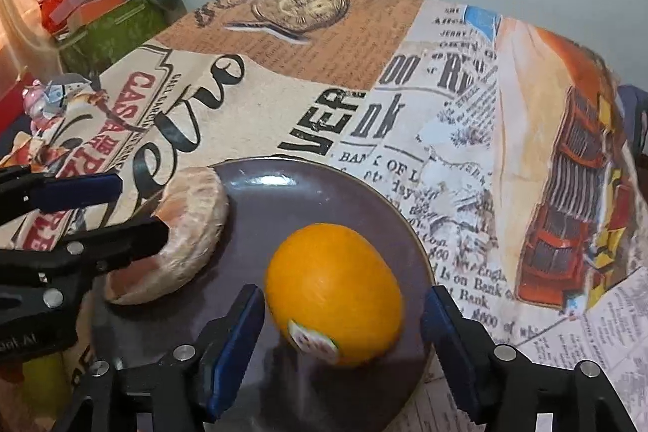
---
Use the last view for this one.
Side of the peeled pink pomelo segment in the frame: left.
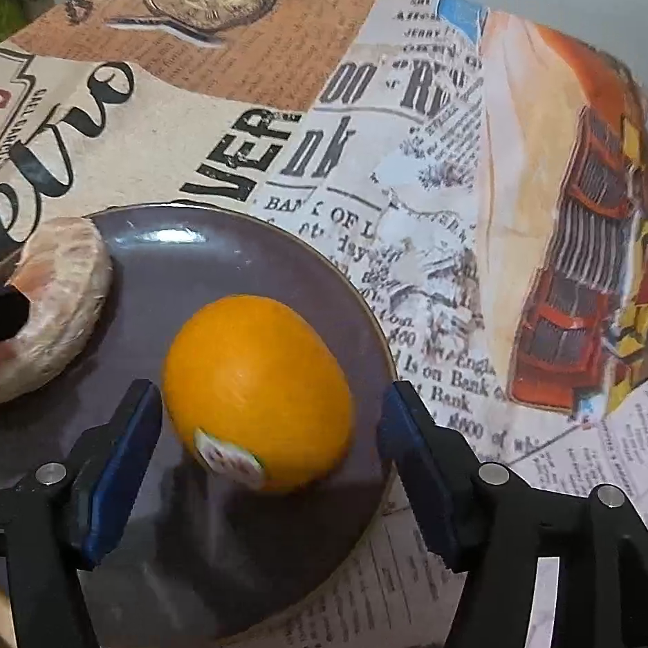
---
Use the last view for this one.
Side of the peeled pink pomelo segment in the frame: left.
